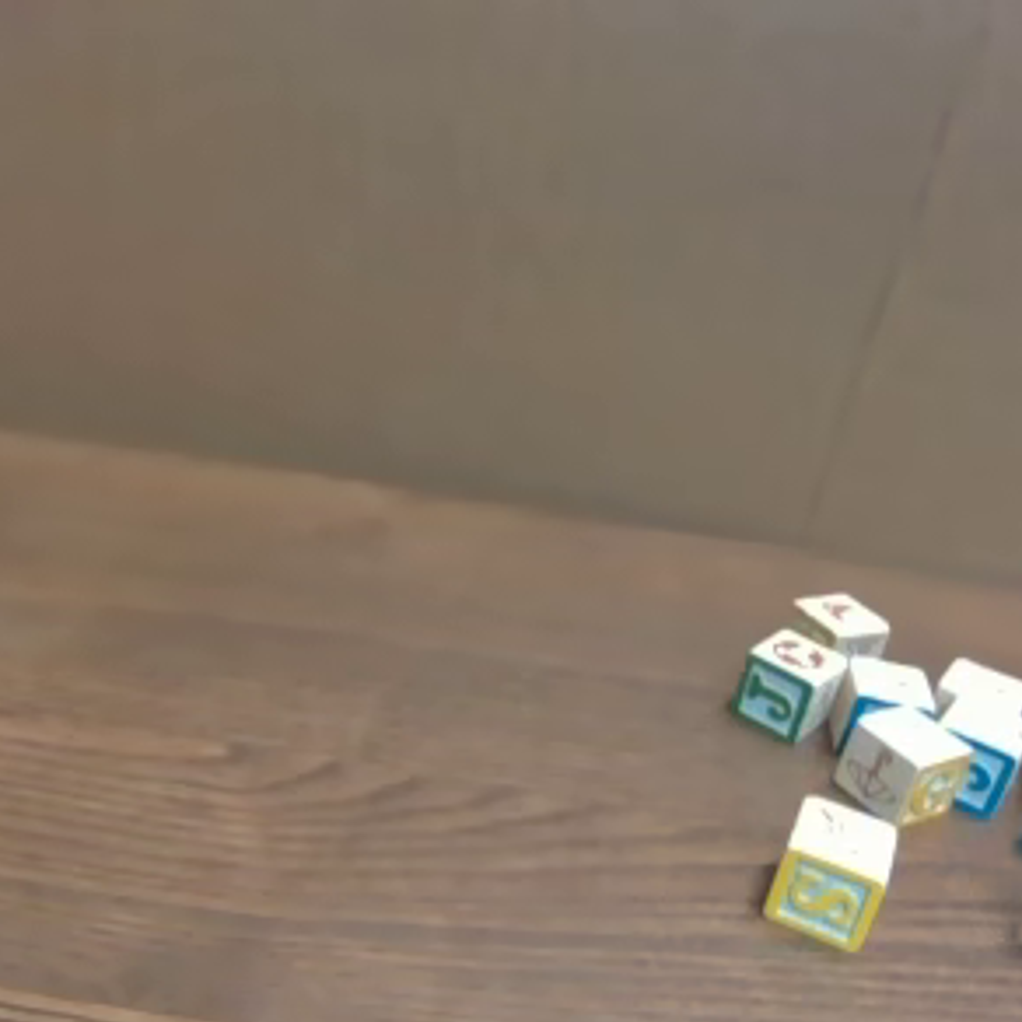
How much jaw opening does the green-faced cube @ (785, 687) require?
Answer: ~1.3 inches
